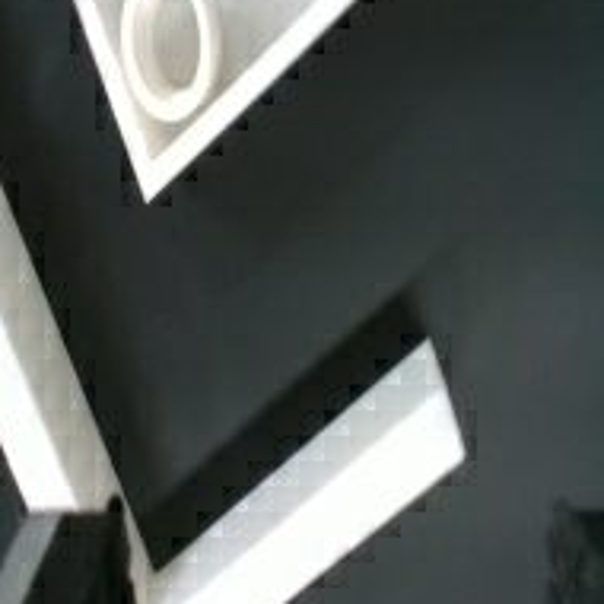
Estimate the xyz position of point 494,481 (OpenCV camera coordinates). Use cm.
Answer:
(9.3, 4.9, 24.6)

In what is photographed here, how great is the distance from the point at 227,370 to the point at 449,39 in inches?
5.10

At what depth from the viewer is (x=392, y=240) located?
0.225 meters

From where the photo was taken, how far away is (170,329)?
0.235 m

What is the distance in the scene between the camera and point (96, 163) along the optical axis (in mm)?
222

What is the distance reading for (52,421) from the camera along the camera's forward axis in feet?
0.705

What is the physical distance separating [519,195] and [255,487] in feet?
0.475

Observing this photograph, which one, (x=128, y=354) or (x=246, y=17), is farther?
(x=128, y=354)

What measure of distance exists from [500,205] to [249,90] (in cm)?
11.5

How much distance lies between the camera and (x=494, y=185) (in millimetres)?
220

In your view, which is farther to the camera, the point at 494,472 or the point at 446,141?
the point at 494,472

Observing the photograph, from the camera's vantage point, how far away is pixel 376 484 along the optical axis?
0.216m

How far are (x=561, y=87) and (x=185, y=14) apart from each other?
16.0cm

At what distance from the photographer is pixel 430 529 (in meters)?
0.251

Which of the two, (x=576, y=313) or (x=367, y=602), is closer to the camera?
(x=576, y=313)

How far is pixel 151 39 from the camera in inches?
8.09

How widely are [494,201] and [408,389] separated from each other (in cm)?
6.0

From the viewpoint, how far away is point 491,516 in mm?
249

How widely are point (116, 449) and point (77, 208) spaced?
0.068 metres

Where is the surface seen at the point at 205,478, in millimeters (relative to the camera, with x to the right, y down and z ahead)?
(-48, 49, 248)

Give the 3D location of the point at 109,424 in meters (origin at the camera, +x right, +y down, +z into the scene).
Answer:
(-0.093, 0.033, 0.244)
